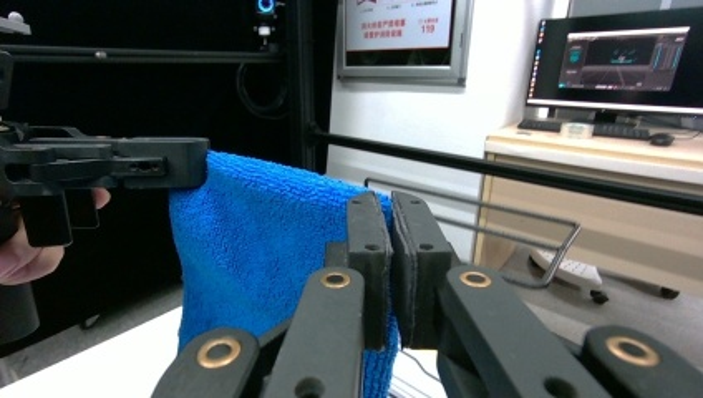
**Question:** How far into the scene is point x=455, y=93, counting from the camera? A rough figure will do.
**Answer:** I'd estimate 138 cm.

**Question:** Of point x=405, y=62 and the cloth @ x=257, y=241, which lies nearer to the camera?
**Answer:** Pretty sure it's the cloth @ x=257, y=241.

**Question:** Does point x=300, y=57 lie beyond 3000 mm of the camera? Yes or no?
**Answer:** No

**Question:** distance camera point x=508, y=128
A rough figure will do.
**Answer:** The depth is 145 cm.

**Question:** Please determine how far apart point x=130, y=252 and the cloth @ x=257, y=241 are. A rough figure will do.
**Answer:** ~150 cm

